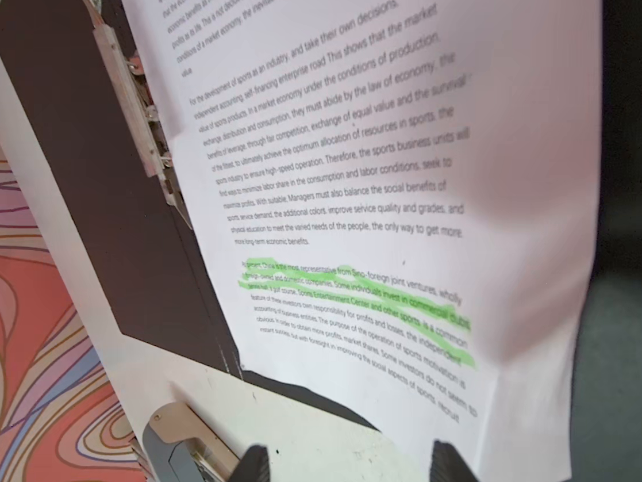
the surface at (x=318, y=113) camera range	146mm.
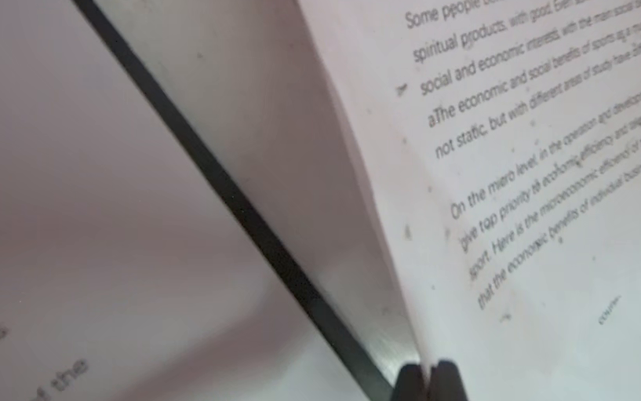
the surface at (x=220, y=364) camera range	111mm.
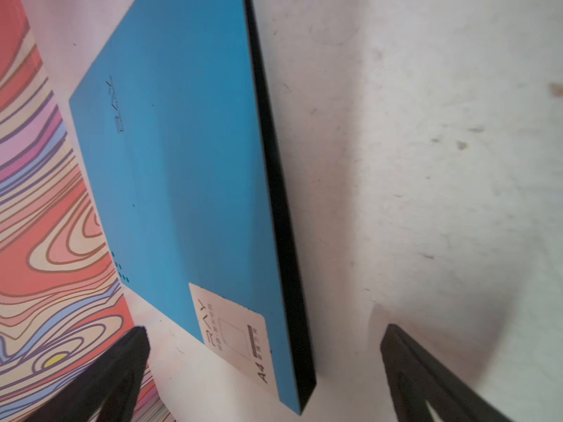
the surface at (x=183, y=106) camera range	126mm.
